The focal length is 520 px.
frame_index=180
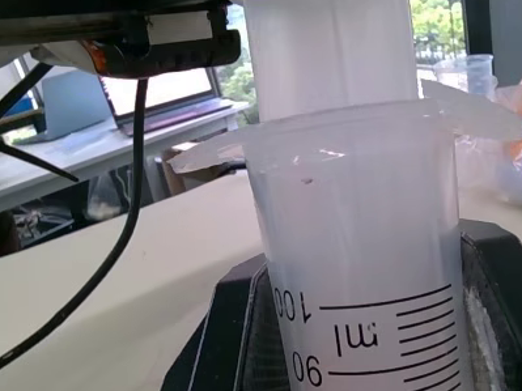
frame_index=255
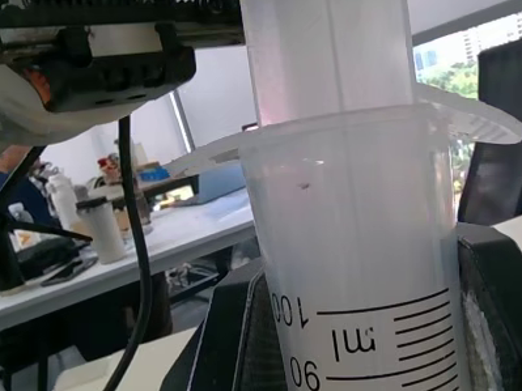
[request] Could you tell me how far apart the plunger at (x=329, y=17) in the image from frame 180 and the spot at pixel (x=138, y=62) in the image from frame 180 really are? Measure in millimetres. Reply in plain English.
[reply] From the plunger at (x=329, y=17) in the image from frame 180 to the spot at pixel (x=138, y=62) in the image from frame 180 it is 78 mm.
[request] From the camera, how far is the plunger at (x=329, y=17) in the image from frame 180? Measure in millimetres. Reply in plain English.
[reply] The distance from the camera to the plunger at (x=329, y=17) in the image from frame 180 comes out to 76 mm.
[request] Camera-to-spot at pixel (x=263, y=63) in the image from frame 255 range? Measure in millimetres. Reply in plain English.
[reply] From the lens, the spot at pixel (x=263, y=63) in the image from frame 255 is about 84 mm away.
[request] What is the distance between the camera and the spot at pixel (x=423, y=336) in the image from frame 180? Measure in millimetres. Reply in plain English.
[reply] Looking through the camera, the spot at pixel (x=423, y=336) in the image from frame 180 is about 74 mm away.
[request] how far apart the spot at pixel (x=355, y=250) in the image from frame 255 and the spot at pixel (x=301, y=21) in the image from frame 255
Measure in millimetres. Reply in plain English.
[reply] distance from the spot at pixel (x=355, y=250) in the image from frame 255 to the spot at pixel (x=301, y=21) in the image from frame 255 is roughly 35 mm
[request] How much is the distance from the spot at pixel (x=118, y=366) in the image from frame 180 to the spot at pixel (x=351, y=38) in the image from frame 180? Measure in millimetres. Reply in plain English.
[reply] The distance separating the spot at pixel (x=118, y=366) in the image from frame 180 and the spot at pixel (x=351, y=38) in the image from frame 180 is roughly 255 mm.
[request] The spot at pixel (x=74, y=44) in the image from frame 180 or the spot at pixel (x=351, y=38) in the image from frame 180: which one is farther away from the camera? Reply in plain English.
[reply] Of the spot at pixel (x=74, y=44) in the image from frame 180 and the spot at pixel (x=351, y=38) in the image from frame 180, the one sitting further away is the spot at pixel (x=74, y=44) in the image from frame 180.
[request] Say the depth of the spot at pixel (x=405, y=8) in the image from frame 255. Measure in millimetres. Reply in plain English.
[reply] Seen from the camera, the spot at pixel (x=405, y=8) in the image from frame 255 lies at a depth of 81 mm.
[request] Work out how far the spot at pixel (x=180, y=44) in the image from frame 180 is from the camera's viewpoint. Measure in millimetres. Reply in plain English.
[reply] The distance from the camera to the spot at pixel (x=180, y=44) in the image from frame 180 is 145 mm.
